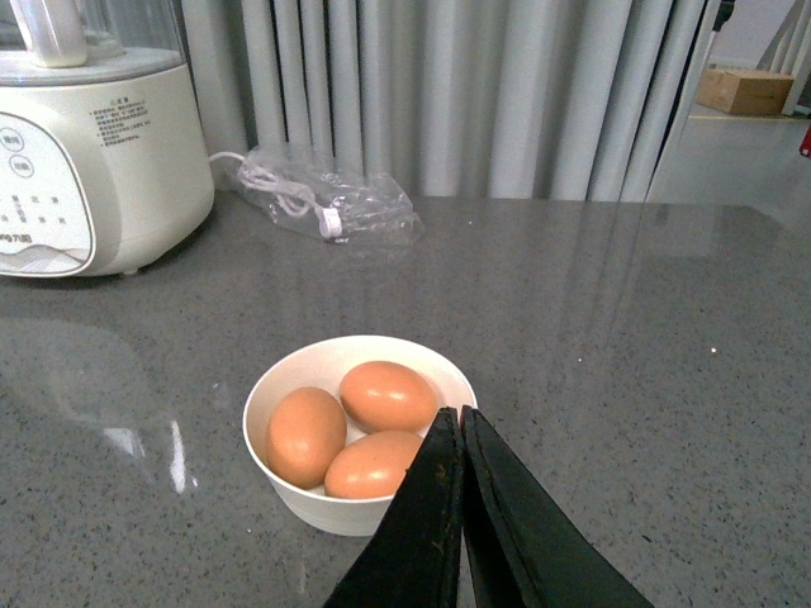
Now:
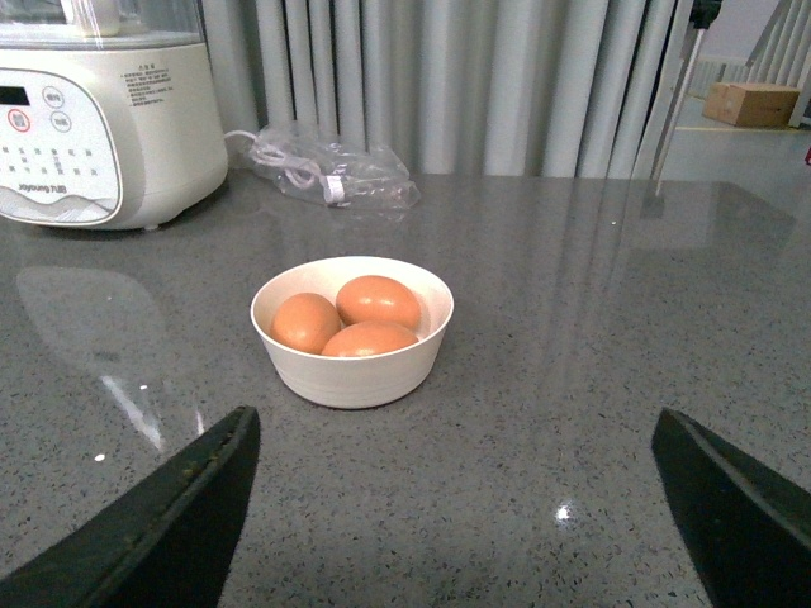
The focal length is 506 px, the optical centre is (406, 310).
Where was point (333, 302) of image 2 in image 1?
[336, 394]
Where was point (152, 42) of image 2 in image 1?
[125, 72]
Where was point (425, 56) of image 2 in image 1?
[427, 70]
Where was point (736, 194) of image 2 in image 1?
[759, 221]
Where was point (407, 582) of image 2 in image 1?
out of view
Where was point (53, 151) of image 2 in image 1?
[15, 198]
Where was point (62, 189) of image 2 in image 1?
[27, 238]
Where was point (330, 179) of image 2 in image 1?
[326, 212]
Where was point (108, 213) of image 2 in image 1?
[80, 264]
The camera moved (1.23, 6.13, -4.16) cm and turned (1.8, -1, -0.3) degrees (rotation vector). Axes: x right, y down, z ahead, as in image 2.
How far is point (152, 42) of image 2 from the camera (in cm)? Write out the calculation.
Same point in image 1: (125, 72)
Lens distortion: small
Without the rotation = (125, 72) rotated by (-1.8, 1, 0.3) degrees = (141, 92)
Disparity in y = 92 − 42 = 50 px
Pixels from centre = 92 − 310 = -218 px
Depth = (focal length × move down − pixels from centre × move ahead) ÷ disparity = (506 × 6.13 − (-218) × (-4.16)) ÷ 50 = (3101.78 − 906.88) ÷ 50 = 2194.9 ÷ 50 = 43.9 cm
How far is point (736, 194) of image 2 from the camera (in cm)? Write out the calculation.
Same point in image 1: (759, 221)
Lens distortion: small
Without the rotation = (759, 221) rotated by (-1.8, 1, 0.3) degrees = (771, 238)
Disparity in y = 238 − 194 = 44 px
Pixels from centre = 238 − 310 = -72 px
Depth = (focal length × move down − pixels from centre × move ahead) ÷ disparity = (506 × 6.13 − (-72) × (-4.16)) ÷ 44 = (3101.78 − 299.52) ÷ 44 = 2802.26 ÷ 44 = 63.7 cm
